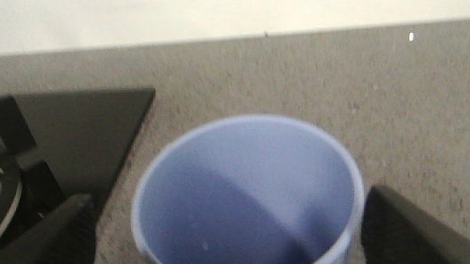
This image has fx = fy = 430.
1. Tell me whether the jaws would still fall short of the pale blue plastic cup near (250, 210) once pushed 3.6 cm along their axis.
Yes
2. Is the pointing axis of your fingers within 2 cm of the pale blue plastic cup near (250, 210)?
No
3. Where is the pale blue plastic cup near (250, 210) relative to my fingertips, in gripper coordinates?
Right: 0.9 cm, down: 4.8 cm and forward: 7.5 cm
